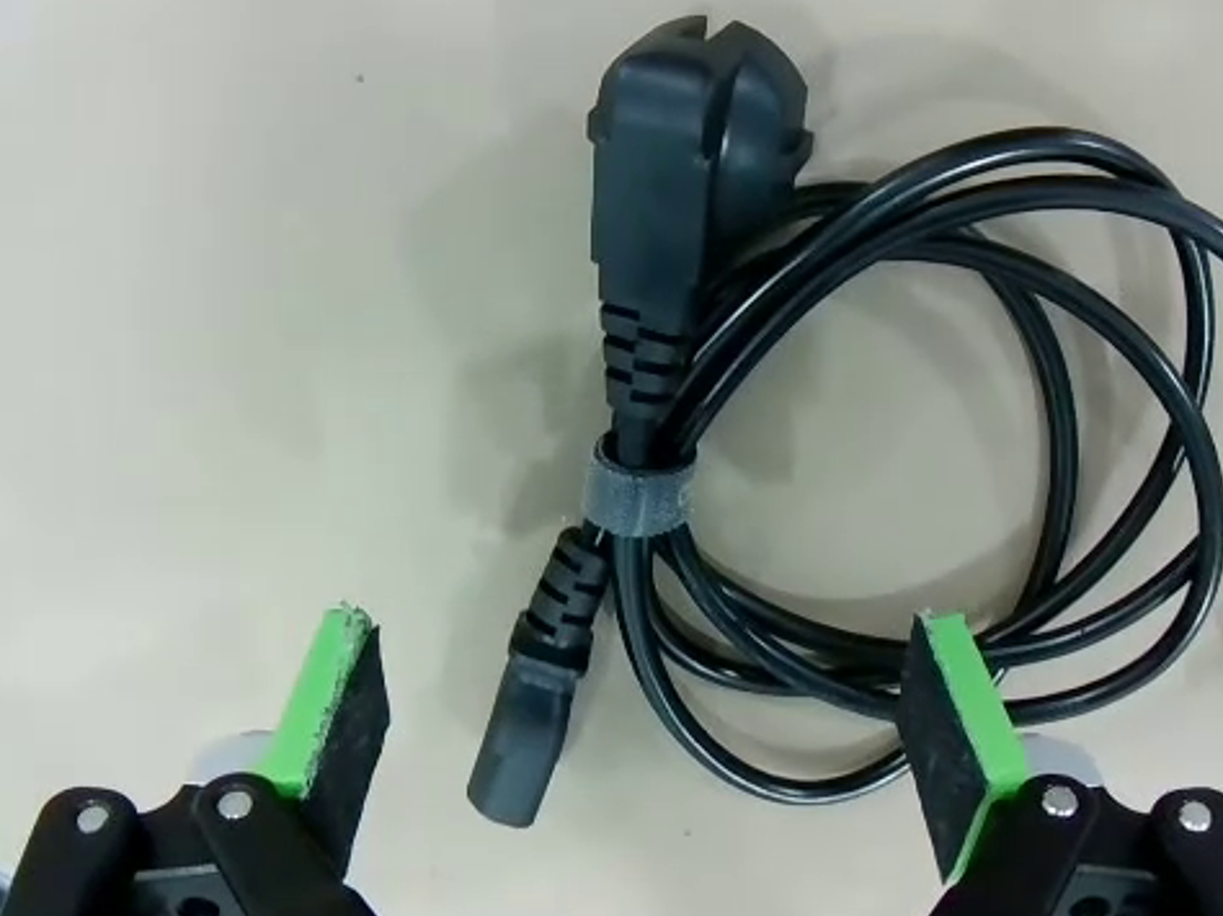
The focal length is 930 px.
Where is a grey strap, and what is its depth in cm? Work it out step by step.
Pixel: (636, 496)
Opposite edges: (587, 491), (688, 508)
Apparent span = √((688 − 587)² + (508 − 491)²) = 102 px
Real span ≈ 1.9 cm
Depth = focal length × real span / apparent span = 930 × 1.9 / 102 = 17.3 cm
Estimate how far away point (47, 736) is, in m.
0.214
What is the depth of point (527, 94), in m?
0.170
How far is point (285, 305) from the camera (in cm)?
18.2
